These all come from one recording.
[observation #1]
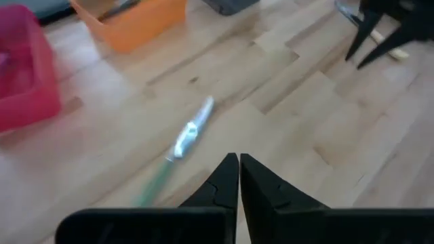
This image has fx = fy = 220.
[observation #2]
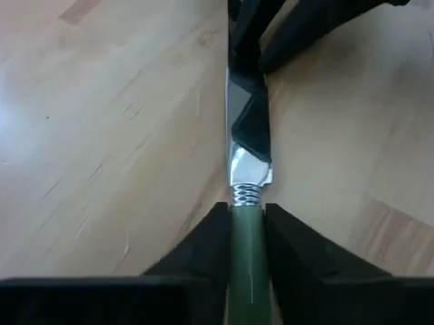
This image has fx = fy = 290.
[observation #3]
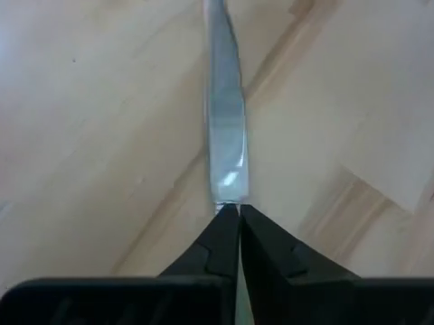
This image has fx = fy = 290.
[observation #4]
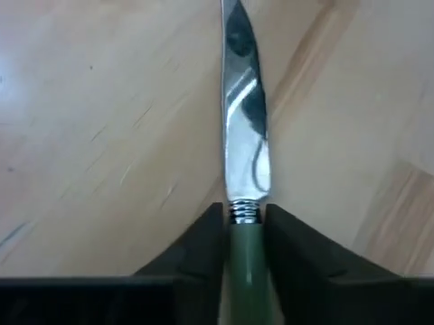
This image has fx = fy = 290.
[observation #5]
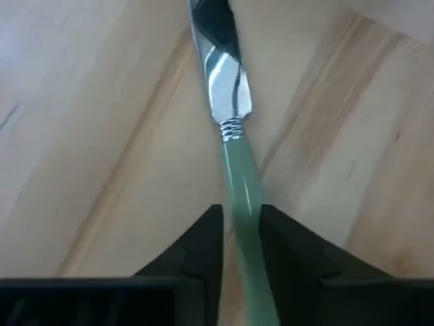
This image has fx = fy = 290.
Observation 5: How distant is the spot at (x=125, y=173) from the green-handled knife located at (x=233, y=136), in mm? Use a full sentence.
As the crow flies, the green-handled knife located at (x=233, y=136) to the spot at (x=125, y=173) is 48 millimeters.
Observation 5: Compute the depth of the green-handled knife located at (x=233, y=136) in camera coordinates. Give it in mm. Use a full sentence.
Along the camera's viewing axis, the green-handled knife located at (x=233, y=136) is 122 millimeters out.
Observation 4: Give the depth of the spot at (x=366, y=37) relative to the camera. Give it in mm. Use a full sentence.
The spot at (x=366, y=37) has a depth from the camera of 124 millimeters.
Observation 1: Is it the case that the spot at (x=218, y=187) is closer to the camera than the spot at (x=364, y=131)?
yes
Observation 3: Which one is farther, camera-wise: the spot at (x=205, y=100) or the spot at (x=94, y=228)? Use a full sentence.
Seen from the camera, of the spot at (x=205, y=100) and the spot at (x=94, y=228) the further one is the spot at (x=205, y=100).
